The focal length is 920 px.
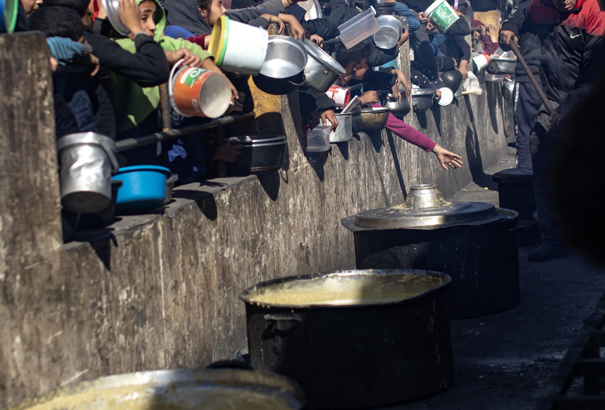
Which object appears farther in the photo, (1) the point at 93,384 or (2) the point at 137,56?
(2) the point at 137,56

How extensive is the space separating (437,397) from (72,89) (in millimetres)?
2281

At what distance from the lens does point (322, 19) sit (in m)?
8.26

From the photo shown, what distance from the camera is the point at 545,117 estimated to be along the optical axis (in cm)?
761

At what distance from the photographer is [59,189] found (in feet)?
12.0

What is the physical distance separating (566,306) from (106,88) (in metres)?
3.52

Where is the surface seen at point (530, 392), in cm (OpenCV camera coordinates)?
(113, 93, 453)

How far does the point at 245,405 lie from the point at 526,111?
706 centimetres

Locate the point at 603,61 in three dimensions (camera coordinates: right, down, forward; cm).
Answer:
(242, -115, 733)

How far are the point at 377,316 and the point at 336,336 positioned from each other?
8.2 inches

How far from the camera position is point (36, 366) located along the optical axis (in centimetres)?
336

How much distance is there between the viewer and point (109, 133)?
4.32 meters

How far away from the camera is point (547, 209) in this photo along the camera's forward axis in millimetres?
7820

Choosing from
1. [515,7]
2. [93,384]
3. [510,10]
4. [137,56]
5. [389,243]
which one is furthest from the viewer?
[510,10]

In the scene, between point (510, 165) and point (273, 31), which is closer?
point (273, 31)

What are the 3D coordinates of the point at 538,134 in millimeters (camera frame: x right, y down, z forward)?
(1989, -593, 7723)

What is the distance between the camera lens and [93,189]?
363 centimetres

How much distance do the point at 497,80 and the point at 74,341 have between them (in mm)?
12468

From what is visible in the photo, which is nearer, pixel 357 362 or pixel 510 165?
pixel 357 362

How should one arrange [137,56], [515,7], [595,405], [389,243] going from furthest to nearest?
1. [515,7]
2. [389,243]
3. [137,56]
4. [595,405]

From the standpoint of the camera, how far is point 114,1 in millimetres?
4538

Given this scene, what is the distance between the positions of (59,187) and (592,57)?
16.5ft

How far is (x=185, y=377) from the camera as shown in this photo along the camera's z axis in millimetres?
3310
